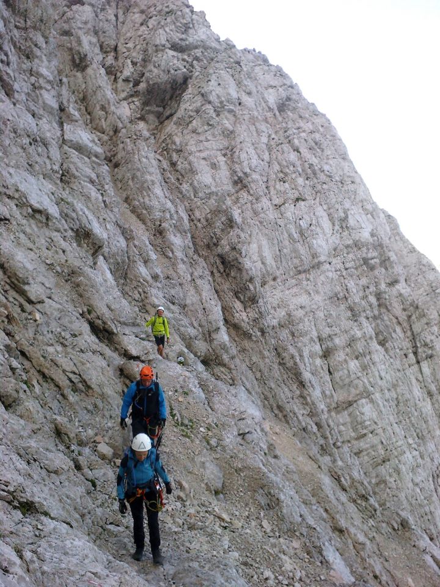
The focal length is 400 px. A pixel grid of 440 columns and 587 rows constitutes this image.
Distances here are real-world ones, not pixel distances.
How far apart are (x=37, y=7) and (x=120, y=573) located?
72.1 ft

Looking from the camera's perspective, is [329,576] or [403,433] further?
[403,433]

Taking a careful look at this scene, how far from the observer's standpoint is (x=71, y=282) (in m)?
11.9

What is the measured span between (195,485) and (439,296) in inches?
795

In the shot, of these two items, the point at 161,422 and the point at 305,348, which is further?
the point at 305,348

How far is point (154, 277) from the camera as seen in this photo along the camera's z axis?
17.1 metres

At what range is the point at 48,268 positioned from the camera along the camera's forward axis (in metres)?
11.4

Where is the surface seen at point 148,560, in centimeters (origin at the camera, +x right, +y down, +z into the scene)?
(-118, 439, 653)

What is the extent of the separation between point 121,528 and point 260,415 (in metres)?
8.34

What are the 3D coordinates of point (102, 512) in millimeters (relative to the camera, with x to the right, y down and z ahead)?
(-2090, 3882, 7051)

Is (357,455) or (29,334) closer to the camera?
(29,334)

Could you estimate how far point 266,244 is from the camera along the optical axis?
21.5 metres

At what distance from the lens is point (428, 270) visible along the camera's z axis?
25.1 metres

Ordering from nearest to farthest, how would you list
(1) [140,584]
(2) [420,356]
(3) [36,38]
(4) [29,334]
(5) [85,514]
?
(1) [140,584] < (5) [85,514] < (4) [29,334] < (3) [36,38] < (2) [420,356]

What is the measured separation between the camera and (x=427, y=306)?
76.4 feet

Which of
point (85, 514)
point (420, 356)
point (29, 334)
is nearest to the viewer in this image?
point (85, 514)

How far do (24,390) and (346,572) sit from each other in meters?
9.52

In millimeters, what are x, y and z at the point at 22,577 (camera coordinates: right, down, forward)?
(-2049, 2951, 4125)

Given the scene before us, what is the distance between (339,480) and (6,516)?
588 inches

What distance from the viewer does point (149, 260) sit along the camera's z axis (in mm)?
17500

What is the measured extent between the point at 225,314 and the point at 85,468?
39.9 feet

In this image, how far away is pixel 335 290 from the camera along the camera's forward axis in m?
21.5

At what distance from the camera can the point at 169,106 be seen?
1008 inches
